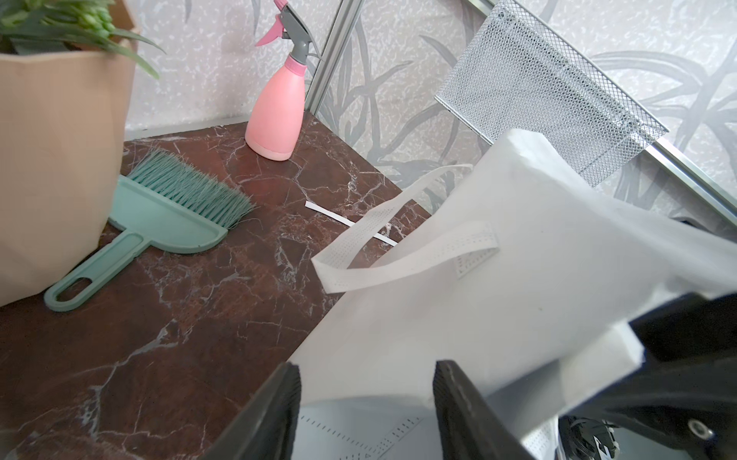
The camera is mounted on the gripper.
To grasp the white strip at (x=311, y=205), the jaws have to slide left.
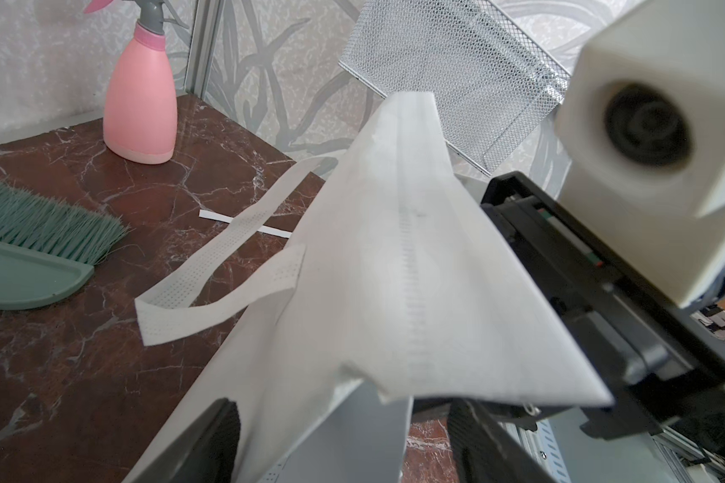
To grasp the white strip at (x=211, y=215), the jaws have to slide left.
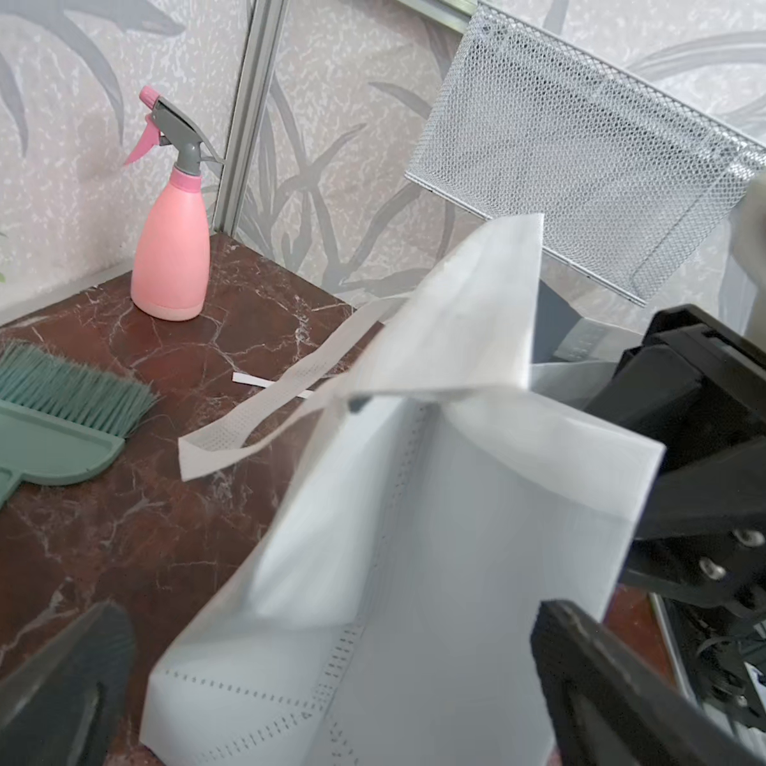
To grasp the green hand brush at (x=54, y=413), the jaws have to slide left.
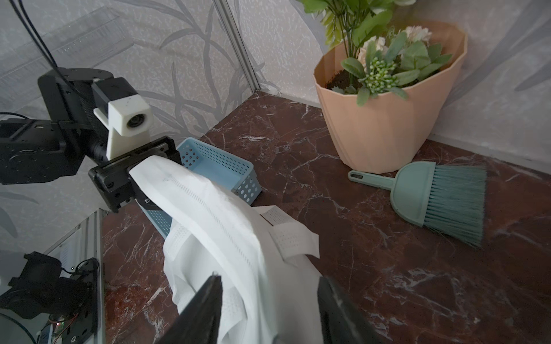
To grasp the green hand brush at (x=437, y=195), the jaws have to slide right.
